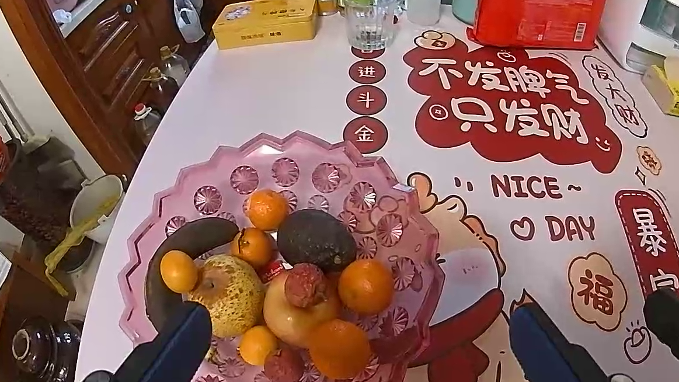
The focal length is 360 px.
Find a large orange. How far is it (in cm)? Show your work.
Location: (366, 283)
Endpoints: (337, 287), (393, 287)
Apparent span = 393 - 337 = 56 px
Physical span ≈ 4.3 cm
Distance = focal length × physical span / apparent span = 360 × 4.3 / 56 = 27.6 cm
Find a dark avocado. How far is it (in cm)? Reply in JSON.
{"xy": [311, 236], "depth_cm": 29.5}
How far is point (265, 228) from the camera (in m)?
0.329
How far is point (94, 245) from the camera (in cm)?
115.7
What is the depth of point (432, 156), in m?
0.418
